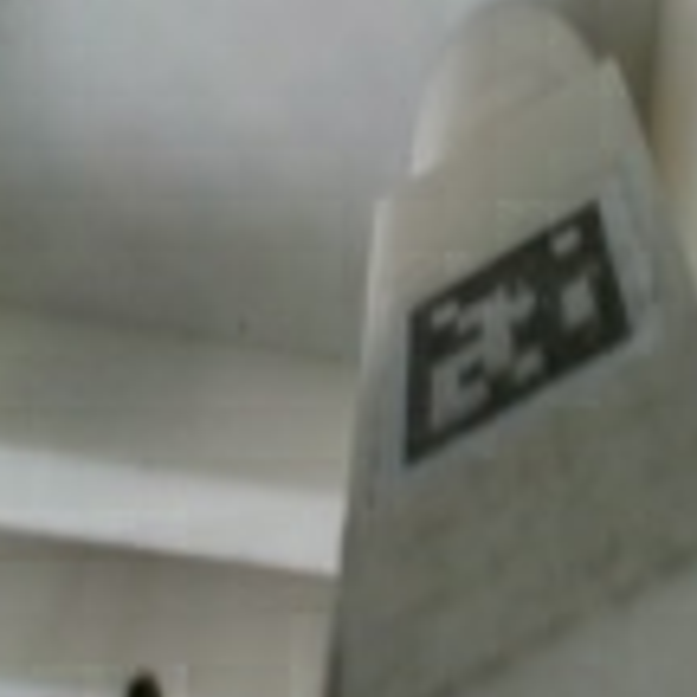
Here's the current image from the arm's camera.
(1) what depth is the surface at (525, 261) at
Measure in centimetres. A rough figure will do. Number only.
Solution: 10
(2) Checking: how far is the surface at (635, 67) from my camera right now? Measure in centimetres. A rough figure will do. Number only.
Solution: 15
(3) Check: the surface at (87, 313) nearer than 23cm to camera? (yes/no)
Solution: yes
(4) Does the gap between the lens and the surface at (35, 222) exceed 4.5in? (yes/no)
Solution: yes
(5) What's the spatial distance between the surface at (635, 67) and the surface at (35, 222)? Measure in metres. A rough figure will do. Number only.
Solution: 0.09
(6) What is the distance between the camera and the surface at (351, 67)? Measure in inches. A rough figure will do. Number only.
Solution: 6
